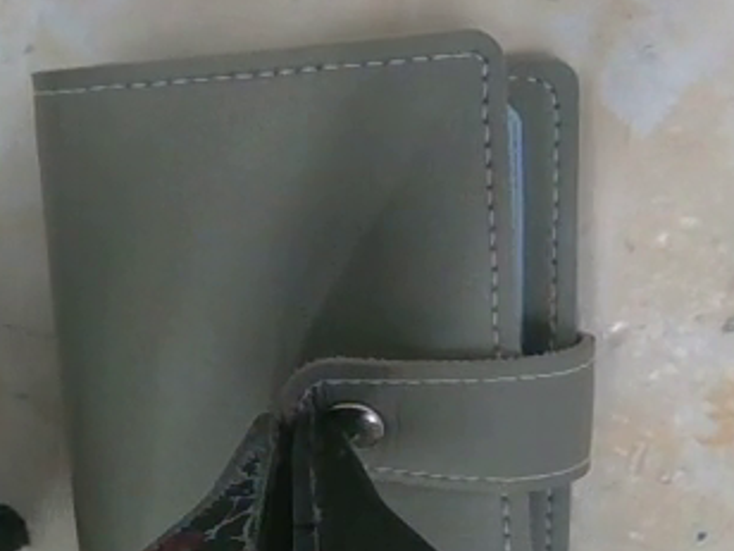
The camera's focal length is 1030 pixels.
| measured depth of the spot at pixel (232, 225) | 15.7 cm. |
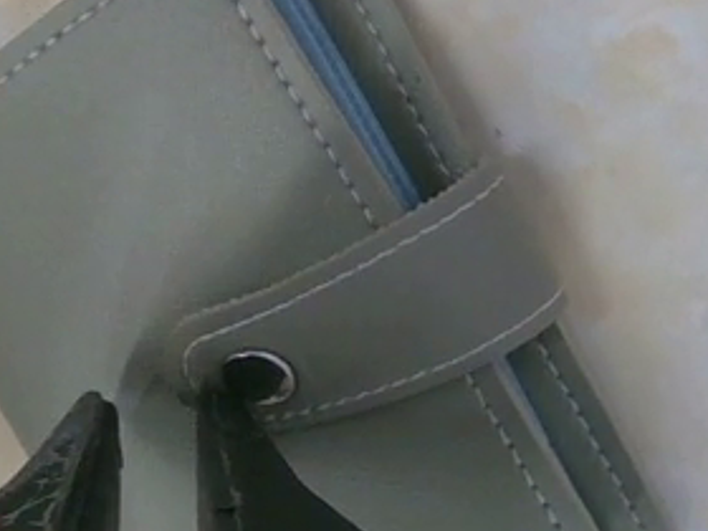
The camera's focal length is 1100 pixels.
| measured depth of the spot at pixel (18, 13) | 15.9 cm. |
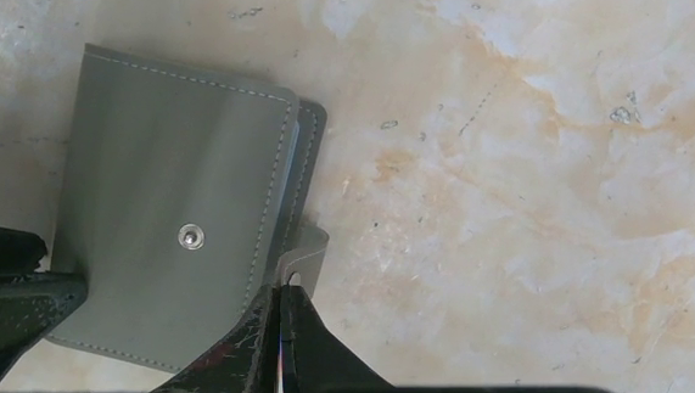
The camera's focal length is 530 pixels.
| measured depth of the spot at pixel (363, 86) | 18.7 cm. |
